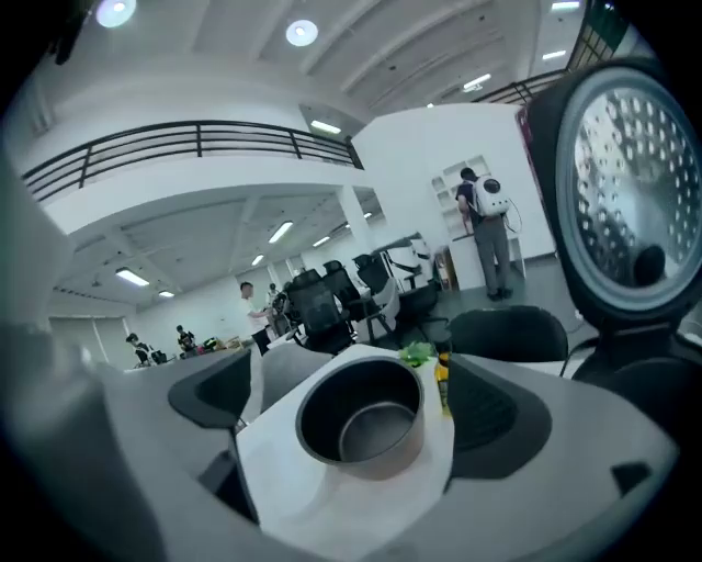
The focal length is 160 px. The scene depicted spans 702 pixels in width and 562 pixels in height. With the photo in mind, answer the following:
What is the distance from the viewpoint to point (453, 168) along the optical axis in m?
2.140

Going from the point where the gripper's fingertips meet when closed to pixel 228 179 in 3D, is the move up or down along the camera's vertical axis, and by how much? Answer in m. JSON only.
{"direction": "up", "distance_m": 1.136}

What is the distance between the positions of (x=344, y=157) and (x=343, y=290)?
3082 millimetres

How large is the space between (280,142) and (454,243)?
3.262 m

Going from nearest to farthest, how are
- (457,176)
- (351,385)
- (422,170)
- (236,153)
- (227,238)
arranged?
(351,385) → (236,153) → (457,176) → (422,170) → (227,238)

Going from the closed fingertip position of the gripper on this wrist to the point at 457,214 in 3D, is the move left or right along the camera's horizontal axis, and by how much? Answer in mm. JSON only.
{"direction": "right", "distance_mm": 1832}

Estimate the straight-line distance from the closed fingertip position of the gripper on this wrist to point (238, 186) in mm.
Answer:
2178

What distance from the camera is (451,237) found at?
257.7 centimetres

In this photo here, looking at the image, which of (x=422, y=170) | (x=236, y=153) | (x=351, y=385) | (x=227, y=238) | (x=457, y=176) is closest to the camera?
(x=351, y=385)

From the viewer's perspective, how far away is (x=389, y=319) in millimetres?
1365

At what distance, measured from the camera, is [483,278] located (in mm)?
2139

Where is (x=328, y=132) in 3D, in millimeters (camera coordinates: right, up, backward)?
(-747, 5150, -4782)

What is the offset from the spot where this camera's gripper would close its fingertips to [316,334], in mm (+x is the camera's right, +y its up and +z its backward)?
(-370, -605, -1707)

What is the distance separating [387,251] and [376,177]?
206.9 cm

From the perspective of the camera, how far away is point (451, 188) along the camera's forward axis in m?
2.259

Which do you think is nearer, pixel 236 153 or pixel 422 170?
pixel 236 153

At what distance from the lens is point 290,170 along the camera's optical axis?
201.7 centimetres

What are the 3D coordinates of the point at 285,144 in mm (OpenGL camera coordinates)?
(-1070, 2223, -2246)

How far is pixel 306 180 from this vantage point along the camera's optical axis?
7.213ft

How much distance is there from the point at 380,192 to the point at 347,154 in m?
1.339

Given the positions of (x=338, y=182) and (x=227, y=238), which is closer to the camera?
(x=338, y=182)

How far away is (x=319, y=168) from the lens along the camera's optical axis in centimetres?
239.8

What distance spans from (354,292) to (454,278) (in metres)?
1.712

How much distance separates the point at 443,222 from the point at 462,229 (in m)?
0.345

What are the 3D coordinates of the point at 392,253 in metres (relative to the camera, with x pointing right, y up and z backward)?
(0.574, 0.318, -2.177)

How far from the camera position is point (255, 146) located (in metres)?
1.949

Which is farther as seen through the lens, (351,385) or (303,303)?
(303,303)
